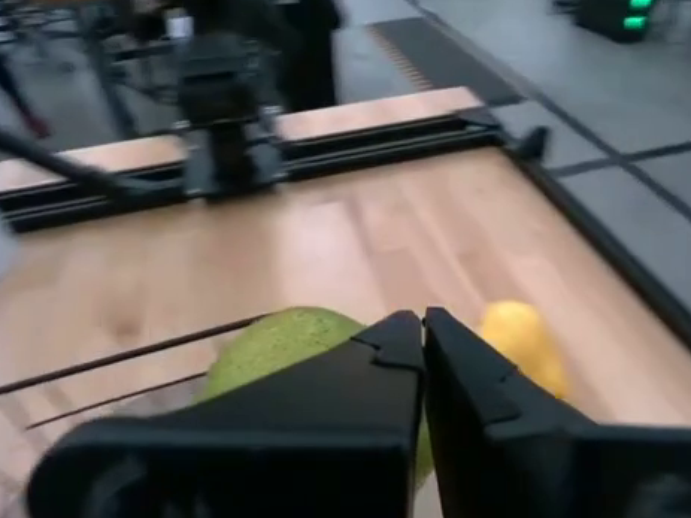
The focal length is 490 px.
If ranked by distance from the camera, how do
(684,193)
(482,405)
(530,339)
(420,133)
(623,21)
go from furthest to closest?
(623,21)
(684,193)
(420,133)
(530,339)
(482,405)

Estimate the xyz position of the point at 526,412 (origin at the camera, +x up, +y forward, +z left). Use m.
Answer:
(-0.021, 0.064, -0.024)

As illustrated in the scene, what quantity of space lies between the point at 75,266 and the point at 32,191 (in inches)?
6.72

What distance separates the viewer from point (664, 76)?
8.835ft

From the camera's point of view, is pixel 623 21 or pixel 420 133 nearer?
pixel 420 133

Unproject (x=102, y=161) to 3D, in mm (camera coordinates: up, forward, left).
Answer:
(146, 738, 365)

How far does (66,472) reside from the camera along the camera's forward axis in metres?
0.040

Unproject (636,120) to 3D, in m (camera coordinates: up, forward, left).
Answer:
(0.696, 2.364, -1.460)

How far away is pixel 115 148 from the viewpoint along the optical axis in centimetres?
76.5

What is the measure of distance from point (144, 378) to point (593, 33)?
3719 mm

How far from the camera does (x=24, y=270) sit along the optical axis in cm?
56.8

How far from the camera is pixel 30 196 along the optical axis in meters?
0.656

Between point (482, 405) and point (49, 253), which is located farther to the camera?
point (49, 253)

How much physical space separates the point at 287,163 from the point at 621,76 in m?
2.800

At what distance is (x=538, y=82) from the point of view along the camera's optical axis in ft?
8.937

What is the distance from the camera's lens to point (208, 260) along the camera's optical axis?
56.1 centimetres

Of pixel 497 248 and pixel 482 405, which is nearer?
pixel 482 405

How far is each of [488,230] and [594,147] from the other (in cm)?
199.9

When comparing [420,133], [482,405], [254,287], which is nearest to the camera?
[482,405]

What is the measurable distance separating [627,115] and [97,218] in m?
2.585

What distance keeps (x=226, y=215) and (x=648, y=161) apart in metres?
2.161

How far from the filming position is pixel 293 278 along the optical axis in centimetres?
53.1

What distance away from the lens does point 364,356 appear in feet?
0.253
